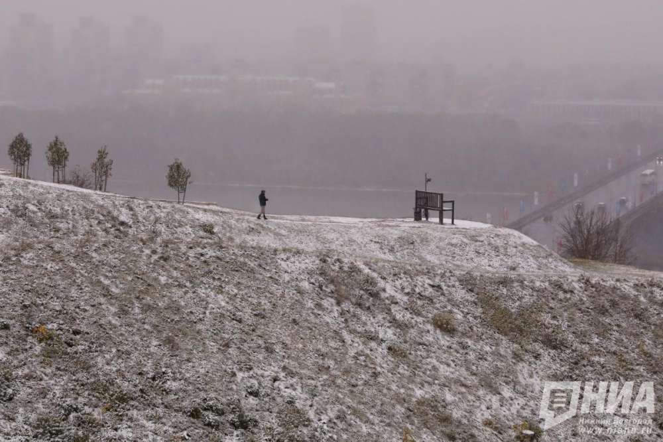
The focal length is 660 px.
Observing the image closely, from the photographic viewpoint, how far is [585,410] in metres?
26.6

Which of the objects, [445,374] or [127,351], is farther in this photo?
[445,374]

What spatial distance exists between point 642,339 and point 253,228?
21.1 meters

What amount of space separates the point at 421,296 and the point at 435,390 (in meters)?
7.65

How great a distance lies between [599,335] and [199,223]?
68.3 feet

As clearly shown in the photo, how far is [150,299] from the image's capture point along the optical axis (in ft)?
79.8

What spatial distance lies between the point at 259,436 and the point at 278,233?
20.5m

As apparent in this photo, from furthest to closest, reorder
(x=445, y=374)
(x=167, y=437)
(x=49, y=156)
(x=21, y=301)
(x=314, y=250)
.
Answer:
(x=49, y=156), (x=314, y=250), (x=445, y=374), (x=21, y=301), (x=167, y=437)

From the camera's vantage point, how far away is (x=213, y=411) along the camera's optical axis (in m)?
19.5

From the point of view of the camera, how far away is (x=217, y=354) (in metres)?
22.1

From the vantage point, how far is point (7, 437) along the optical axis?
1623 centimetres

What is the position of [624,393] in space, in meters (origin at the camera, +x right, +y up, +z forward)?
(12.40, -7.30, 28.06)

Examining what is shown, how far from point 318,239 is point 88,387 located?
22066 millimetres

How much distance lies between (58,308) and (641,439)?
22105 mm

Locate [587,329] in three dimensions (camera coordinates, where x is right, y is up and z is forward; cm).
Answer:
(1223, -518, 3169)

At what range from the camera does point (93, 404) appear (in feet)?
59.6

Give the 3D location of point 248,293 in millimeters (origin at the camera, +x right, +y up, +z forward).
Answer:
(-3410, -2972, 27422)

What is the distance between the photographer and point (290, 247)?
33625 mm

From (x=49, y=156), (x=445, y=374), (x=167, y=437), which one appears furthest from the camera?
(x=49, y=156)

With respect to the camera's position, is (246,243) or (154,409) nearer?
(154,409)

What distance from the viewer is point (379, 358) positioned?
25.7m

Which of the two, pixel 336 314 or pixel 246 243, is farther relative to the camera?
pixel 246 243

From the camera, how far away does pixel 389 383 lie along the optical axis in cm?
2405
